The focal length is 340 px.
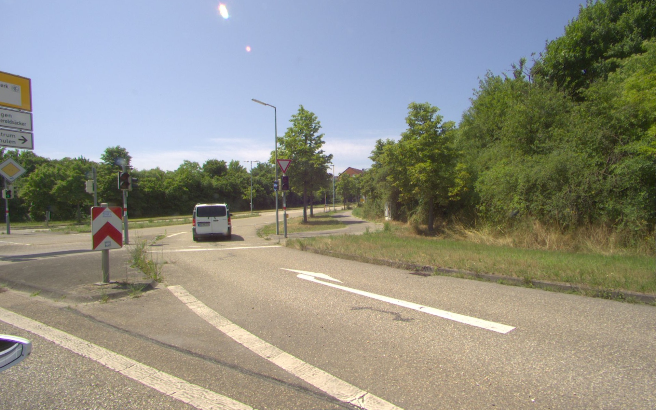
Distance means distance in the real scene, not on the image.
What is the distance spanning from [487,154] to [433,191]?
5.75 m

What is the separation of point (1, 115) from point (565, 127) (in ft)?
74.0

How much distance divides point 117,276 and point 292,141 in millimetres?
20596

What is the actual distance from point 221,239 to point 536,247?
14.1 meters

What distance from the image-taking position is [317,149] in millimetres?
26521

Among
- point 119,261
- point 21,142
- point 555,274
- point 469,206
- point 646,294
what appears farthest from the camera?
point 469,206

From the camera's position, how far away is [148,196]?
186 ft

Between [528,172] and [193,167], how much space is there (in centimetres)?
6425

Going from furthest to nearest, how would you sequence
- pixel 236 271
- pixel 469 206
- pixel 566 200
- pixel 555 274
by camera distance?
pixel 469 206, pixel 566 200, pixel 236 271, pixel 555 274

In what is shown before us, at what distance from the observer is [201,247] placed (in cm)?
1363

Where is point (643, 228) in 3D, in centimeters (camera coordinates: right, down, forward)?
(968, 51, 1031)

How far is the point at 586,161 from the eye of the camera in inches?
486

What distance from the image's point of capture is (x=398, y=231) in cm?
1775

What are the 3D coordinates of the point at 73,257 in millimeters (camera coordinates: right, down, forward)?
(-7671, 1322, 10100)

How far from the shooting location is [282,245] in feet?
46.9

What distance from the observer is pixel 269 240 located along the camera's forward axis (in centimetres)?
1679

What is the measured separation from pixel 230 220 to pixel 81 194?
1309 inches

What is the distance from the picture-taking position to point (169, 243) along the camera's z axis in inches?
616

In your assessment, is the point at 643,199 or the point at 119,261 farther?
the point at 643,199

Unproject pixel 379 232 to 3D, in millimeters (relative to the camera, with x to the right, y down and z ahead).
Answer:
(2645, 1055, 17410)

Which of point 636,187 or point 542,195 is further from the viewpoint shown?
point 542,195

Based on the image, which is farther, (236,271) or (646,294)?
(236,271)

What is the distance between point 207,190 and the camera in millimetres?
65976
